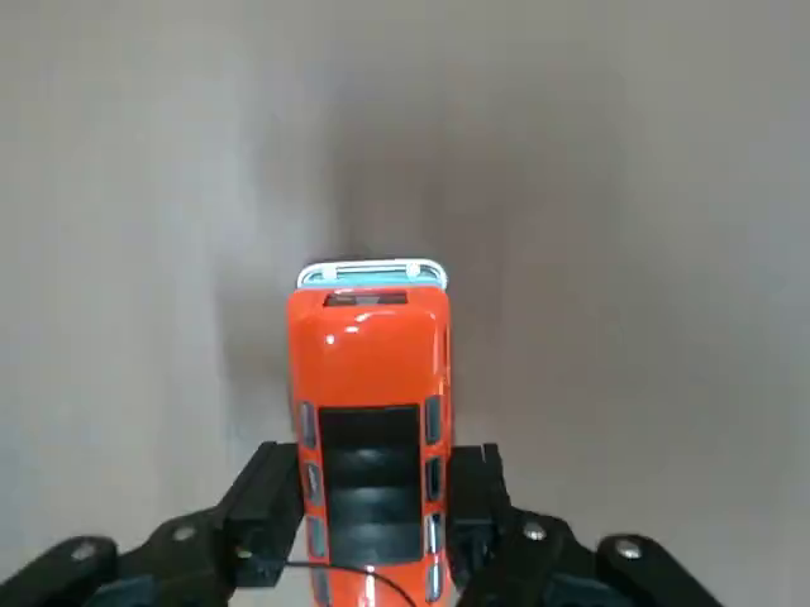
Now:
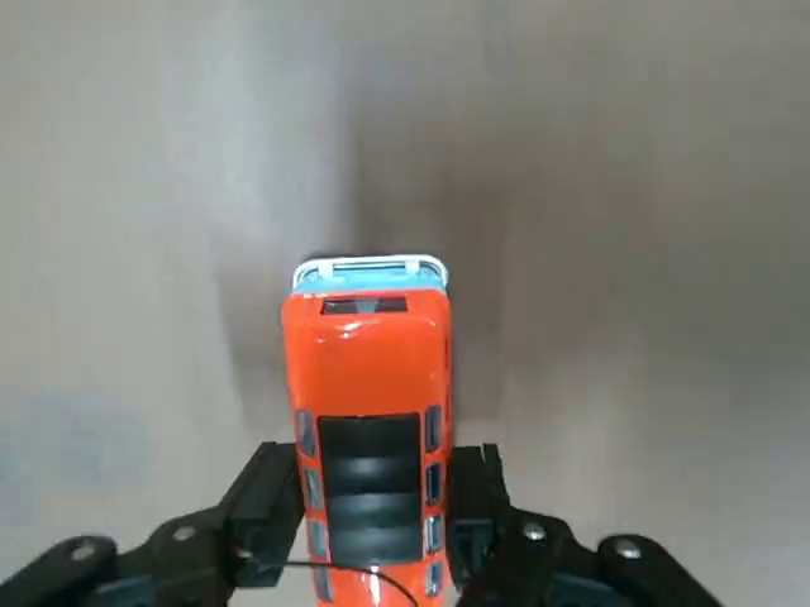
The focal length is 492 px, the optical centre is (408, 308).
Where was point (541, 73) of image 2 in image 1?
out of view
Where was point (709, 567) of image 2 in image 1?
out of view
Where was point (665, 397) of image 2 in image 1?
out of view
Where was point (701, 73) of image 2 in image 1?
out of view
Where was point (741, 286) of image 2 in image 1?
out of view
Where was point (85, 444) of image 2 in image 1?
out of view
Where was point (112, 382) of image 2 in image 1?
out of view
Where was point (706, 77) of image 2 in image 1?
out of view
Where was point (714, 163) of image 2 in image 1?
out of view
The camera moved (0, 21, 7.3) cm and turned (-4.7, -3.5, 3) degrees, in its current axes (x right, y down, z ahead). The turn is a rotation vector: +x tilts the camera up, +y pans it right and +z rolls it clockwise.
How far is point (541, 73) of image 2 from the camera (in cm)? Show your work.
In image 1: out of view, so can't triangulate
Estimated depth ~ 15.3 cm
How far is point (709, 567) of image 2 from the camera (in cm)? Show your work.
In image 1: out of view, so can't triangulate
Estimated depth ~ 21.7 cm
